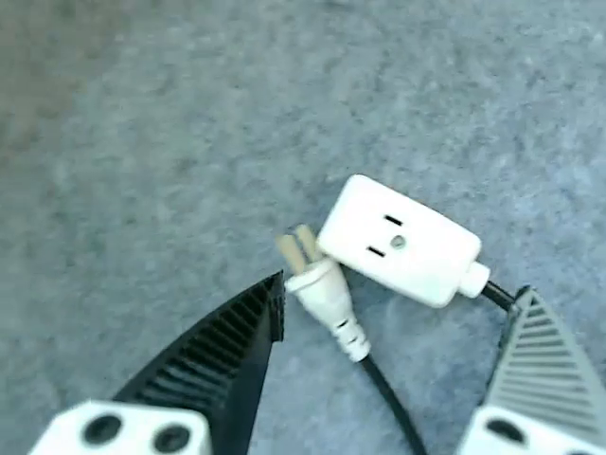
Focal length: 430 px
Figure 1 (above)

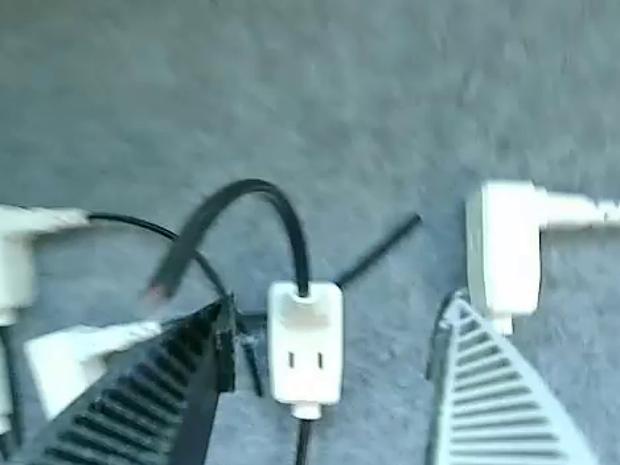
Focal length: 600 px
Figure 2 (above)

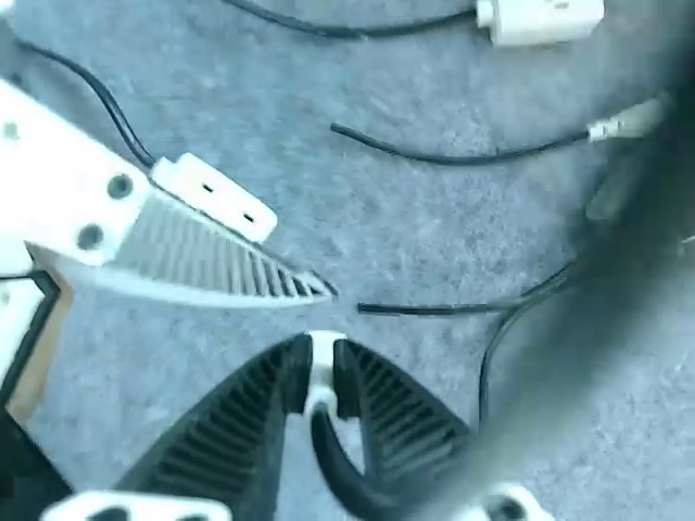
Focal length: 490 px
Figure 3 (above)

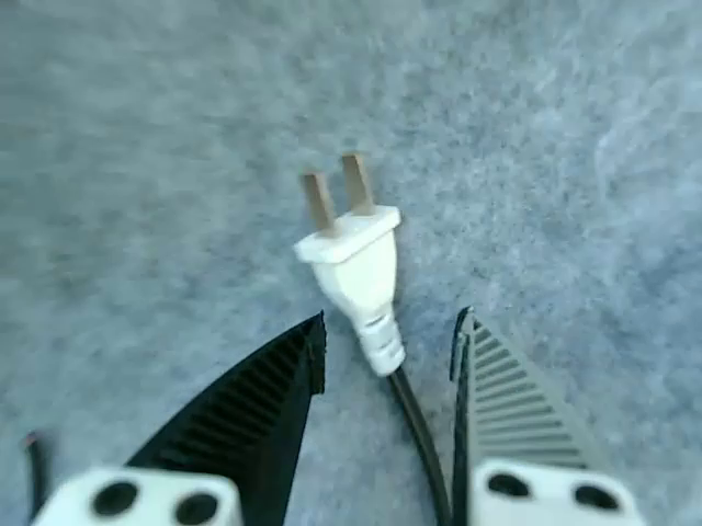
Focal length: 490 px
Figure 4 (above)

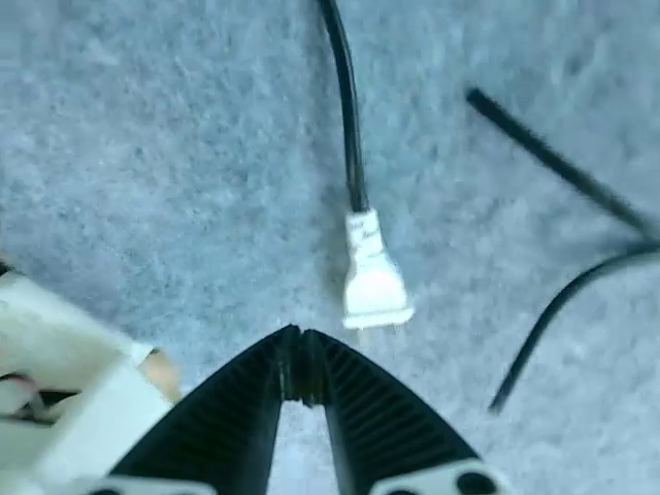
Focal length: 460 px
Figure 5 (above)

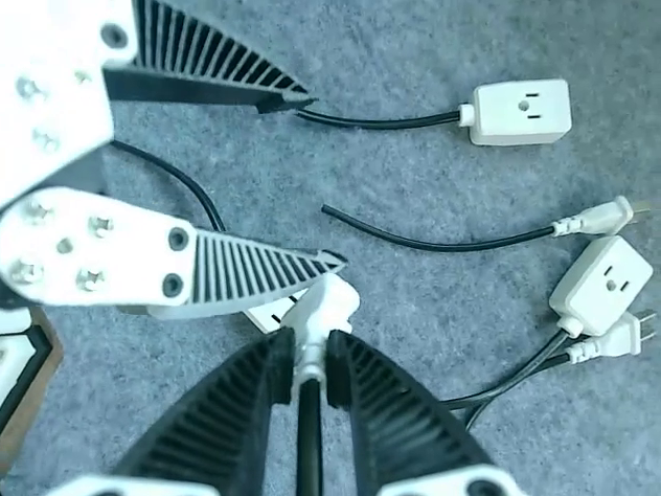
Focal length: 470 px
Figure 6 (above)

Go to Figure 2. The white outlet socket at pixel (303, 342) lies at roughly 24.2cm from the camera.
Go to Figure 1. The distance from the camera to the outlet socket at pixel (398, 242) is 14.2cm.
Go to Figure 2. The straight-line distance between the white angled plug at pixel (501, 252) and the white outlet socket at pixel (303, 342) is 8.3cm.
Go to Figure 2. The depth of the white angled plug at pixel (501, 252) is 22.8cm.
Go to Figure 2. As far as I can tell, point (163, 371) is 10.6cm from the camera.
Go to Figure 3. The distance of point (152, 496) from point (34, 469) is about 19.1cm.
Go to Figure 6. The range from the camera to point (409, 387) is 9.8cm.
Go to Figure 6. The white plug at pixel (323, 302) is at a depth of 13.1cm.
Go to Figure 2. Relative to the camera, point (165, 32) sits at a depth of 27.5cm.
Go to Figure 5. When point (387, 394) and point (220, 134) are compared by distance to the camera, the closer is point (387, 394).
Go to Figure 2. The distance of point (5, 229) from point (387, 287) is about 17.4cm.
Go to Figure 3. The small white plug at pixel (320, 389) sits 11.8cm from the camera.
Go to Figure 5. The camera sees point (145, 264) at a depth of 16.4cm.
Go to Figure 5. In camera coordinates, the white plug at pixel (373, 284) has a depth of 15.0cm.
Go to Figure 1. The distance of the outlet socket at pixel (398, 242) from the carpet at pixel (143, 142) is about 11.3cm.
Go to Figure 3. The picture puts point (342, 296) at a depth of 23.4cm.
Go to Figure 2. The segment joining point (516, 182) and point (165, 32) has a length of 17.0cm.
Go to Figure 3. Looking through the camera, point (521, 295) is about 24.2cm away.
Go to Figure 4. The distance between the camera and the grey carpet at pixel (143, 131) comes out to 11.5cm.
